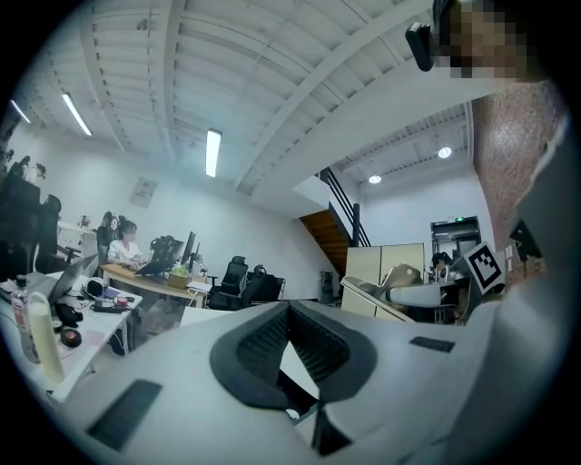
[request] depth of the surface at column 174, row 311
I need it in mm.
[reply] 1804 millimetres, roughly.
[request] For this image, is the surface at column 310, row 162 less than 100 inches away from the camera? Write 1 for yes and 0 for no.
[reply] 1
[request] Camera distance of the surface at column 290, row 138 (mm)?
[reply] I'd say 2043 millimetres.
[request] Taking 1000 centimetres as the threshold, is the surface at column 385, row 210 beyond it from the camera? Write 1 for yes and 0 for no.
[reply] 0
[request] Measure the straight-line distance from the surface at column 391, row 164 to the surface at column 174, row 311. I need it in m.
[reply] It comes to 10.027 metres.
